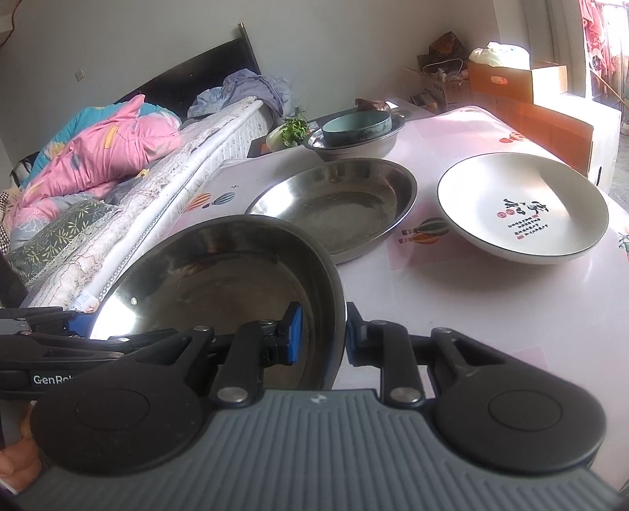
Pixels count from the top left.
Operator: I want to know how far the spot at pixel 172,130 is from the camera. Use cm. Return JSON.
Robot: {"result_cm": 91.9}
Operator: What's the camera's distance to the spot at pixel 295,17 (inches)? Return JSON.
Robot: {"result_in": 57.1}
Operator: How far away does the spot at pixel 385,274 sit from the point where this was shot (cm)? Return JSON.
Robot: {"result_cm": 25.1}
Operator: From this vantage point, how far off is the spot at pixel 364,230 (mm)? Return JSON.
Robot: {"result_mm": 303}
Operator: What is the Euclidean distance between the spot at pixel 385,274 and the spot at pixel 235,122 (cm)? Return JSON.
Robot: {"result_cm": 102.6}
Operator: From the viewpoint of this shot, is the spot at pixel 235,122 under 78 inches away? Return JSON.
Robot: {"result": true}
